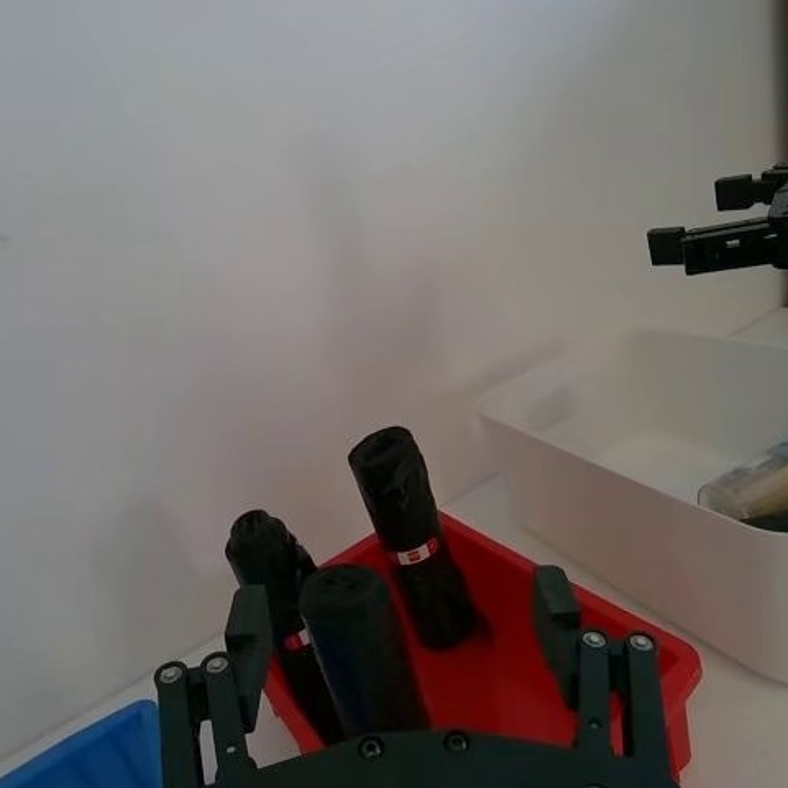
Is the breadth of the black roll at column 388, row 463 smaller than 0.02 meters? No
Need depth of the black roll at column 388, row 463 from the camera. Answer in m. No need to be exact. 0.40 meters
